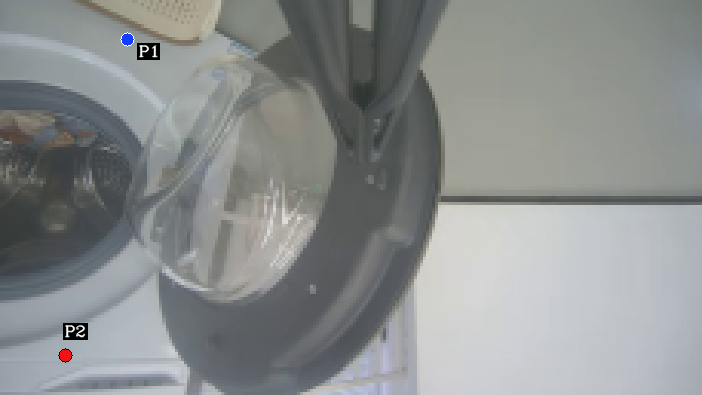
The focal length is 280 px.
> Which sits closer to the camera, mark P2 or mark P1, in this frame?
mark P2
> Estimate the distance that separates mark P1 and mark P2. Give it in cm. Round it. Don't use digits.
fifty-three centimetres
